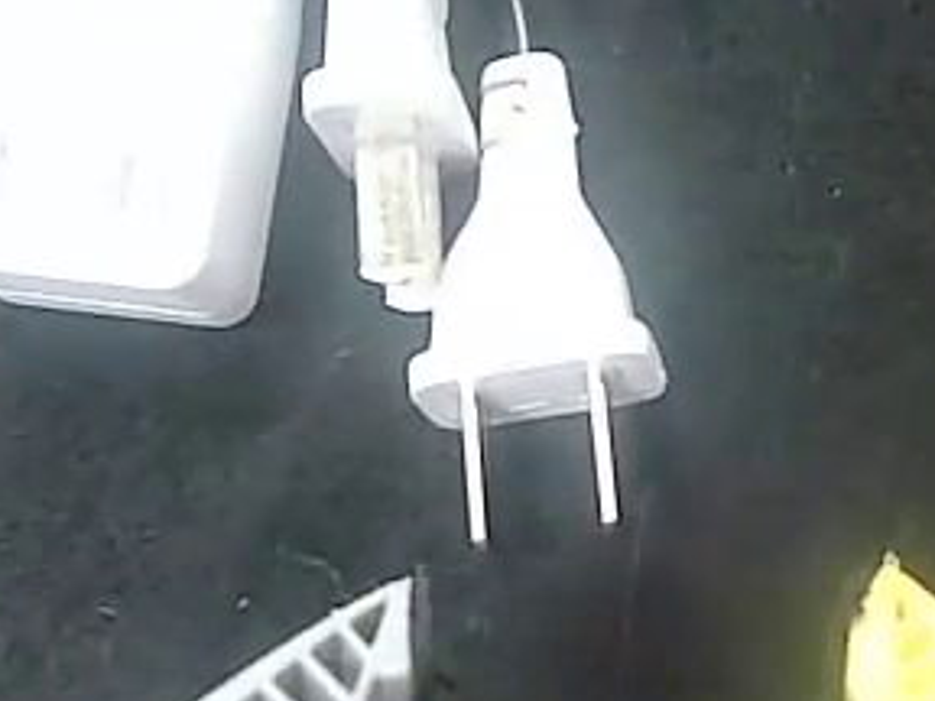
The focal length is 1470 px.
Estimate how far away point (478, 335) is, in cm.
14.0
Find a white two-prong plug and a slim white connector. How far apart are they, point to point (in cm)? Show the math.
White two-prong plug: at (537, 329), depth: about 13.9 cm
Slim white connector: at (387, 108), depth: about 13.8 cm
Offset in the image plane: about 2.5 cm
Depth offset = 13.9 - 13.8 = 0.1 cm
Straight-line distance = sqrt(offset in the image plane^2 + depth offset^2) = sqrt(2.5^2 + 0.1^2) = 2.5 cm
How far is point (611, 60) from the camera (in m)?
0.160
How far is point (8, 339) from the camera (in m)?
0.154
